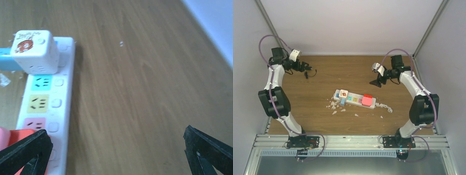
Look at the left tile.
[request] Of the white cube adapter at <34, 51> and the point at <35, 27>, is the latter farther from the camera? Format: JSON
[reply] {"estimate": true}
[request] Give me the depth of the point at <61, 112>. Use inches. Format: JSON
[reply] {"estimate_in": 9.6}
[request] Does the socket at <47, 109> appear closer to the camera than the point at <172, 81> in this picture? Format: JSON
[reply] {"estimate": true}
